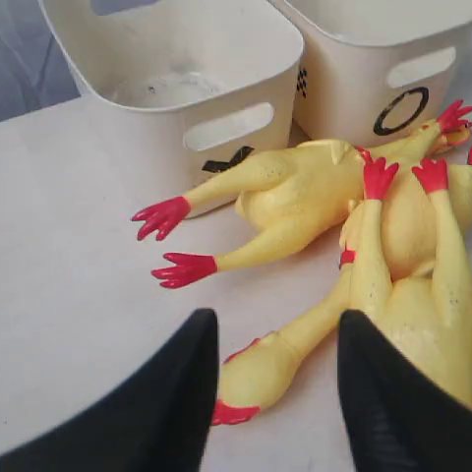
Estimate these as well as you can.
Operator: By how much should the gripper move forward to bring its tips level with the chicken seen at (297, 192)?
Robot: Around 10.7 in to go.
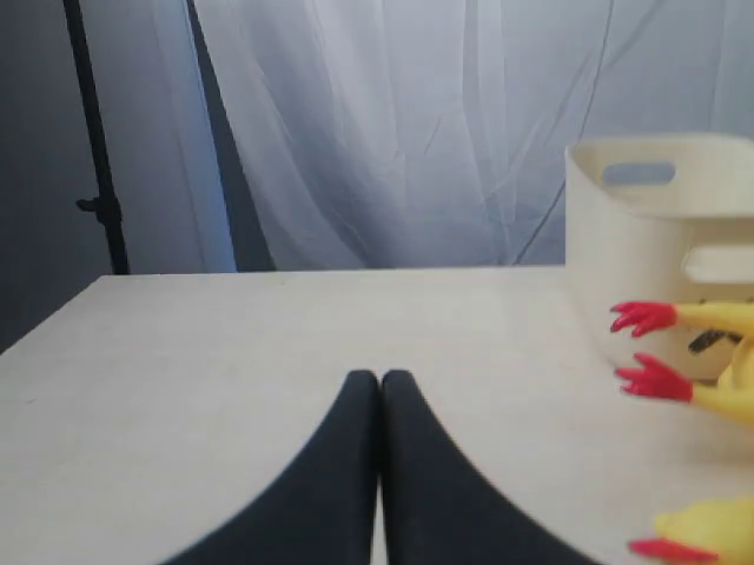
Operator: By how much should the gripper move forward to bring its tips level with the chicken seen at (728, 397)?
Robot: Around 8.4 in to go.
